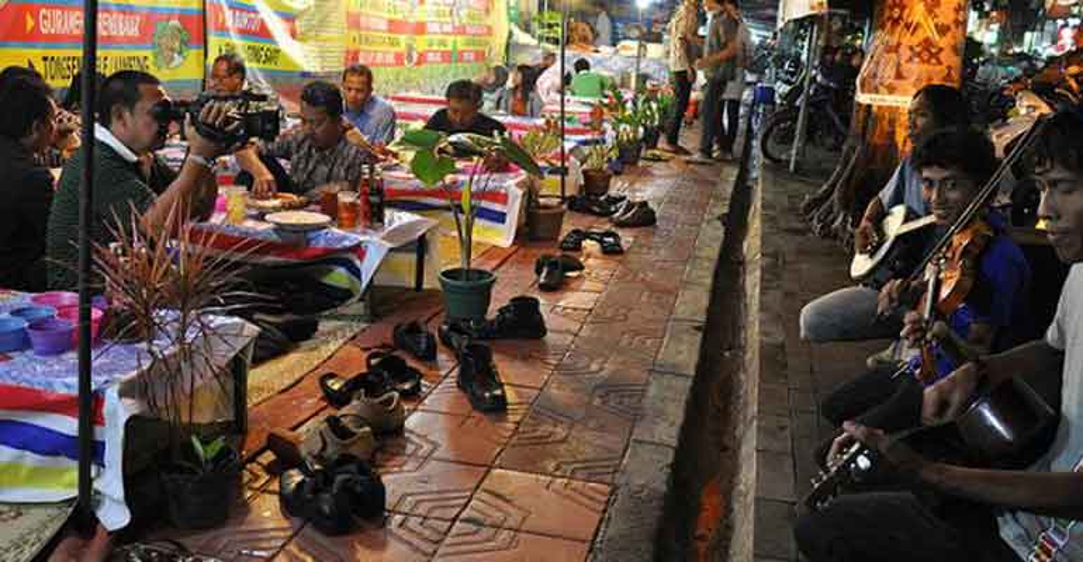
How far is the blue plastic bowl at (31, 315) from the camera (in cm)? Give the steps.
Endpoints: (9, 314), (54, 314)
Real size ≈ 16.1 cm
Size in the image = 54 - 9 = 45 px
Focal length ≈ 930 px
Distance = focal length * real size / size in the image = 930 * 16.1 / 45 = 332.7 cm
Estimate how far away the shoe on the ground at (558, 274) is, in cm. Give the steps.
Endpoints: (534, 268), (584, 268)
Real size ≈ 35.8 cm
Size in the image = 584 - 534 = 50 px
Distance = focal length * real size / size in the image = 930 * 35.8 / 50 = 665.9 cm
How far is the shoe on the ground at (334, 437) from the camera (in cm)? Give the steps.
Endpoints: (300, 442), (376, 440)
Real size ≈ 30.5 cm
Size in the image = sqrt((376 - 300)^2 + (442 - 440)^2) = 76 px
Distance = focal length * real size / size in the image = 930 * 30.5 / 76 = 373.2 cm
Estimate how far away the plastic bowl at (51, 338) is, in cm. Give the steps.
Endpoints: (27, 330), (74, 330)
Real size ≈ 16.4 cm
Size in the image = 74 - 27 = 47 px
Distance = focal length * real size / size in the image = 930 * 16.4 / 47 = 324.5 cm
